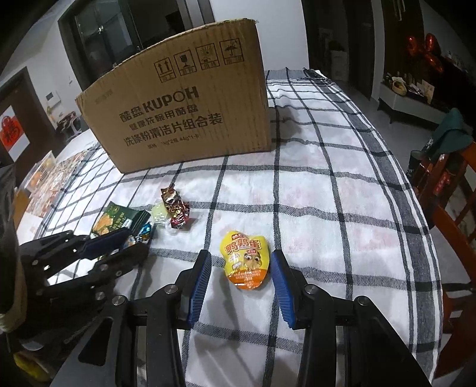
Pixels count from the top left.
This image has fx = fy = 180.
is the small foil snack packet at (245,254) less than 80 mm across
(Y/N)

Y

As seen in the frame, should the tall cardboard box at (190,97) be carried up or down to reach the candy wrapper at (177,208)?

down

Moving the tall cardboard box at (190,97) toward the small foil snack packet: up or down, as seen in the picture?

down

